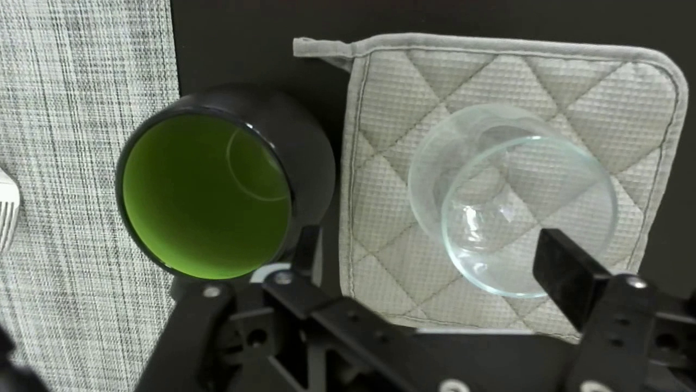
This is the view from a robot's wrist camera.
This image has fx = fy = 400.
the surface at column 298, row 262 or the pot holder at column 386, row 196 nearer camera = surface at column 298, row 262
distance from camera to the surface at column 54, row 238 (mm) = 325
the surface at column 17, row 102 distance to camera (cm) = 30
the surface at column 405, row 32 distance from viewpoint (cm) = 25
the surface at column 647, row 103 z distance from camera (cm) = 24
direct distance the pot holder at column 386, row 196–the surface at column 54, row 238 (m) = 0.27
